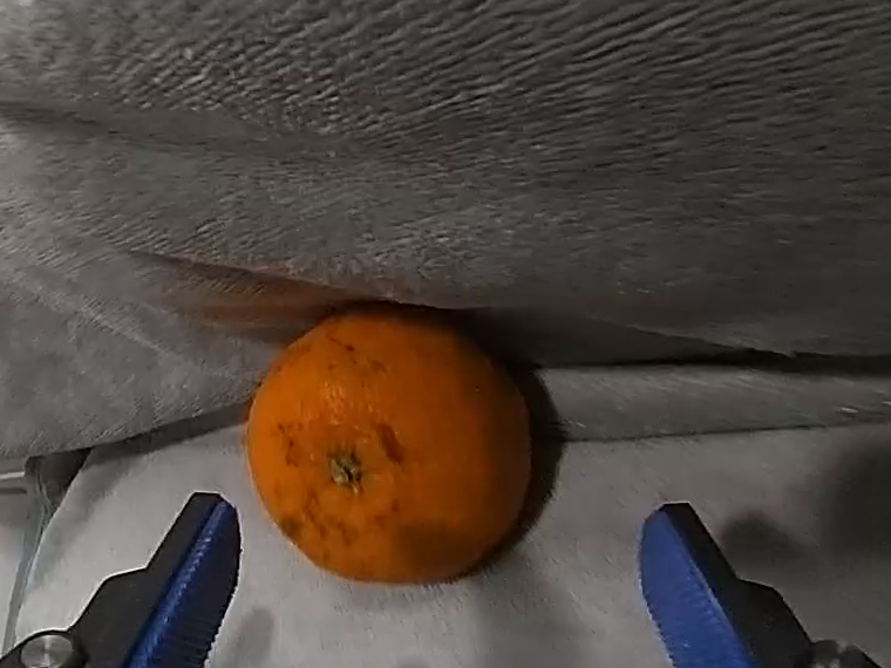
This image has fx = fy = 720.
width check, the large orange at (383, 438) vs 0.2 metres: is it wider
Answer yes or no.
no
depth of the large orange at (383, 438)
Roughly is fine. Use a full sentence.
Relative to the camera, the large orange at (383, 438) sits at a depth of 0.16 metres.
